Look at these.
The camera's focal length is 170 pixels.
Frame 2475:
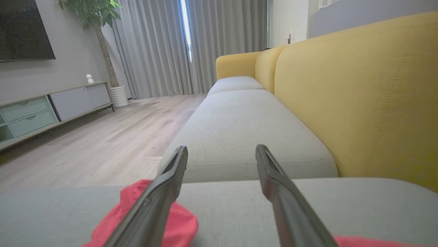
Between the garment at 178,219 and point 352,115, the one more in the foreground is the garment at 178,219.
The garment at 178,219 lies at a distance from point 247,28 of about 3.53 m.
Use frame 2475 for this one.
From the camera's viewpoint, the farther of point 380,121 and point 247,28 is point 247,28.
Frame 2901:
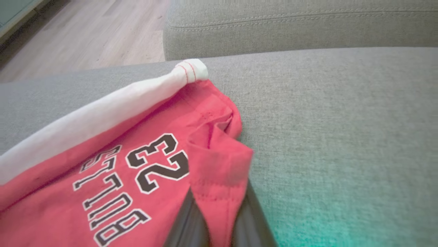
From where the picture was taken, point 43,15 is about 1.68 m away.
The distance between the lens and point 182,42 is 0.31 m.
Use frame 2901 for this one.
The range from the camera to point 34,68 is 1.12 m.
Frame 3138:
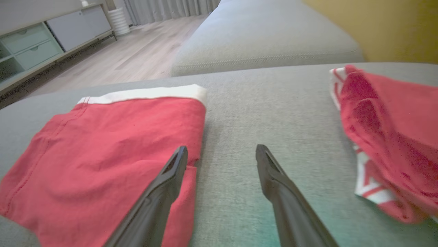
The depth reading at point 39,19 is 1.77 m.
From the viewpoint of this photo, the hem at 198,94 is 0.17 m away.
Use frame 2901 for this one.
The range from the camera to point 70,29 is 1.28 m.
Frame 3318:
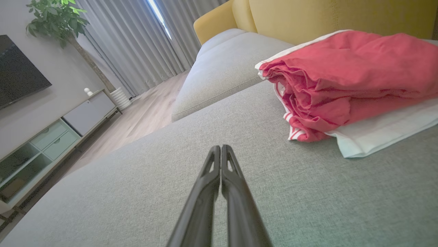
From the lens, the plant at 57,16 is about 2.30 m away.
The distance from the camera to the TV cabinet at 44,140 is 1.70 m.
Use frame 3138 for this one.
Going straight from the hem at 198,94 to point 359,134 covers 0.15 m.
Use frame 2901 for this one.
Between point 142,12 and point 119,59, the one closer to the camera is point 119,59.
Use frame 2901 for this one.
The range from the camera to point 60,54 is 1.11 m.
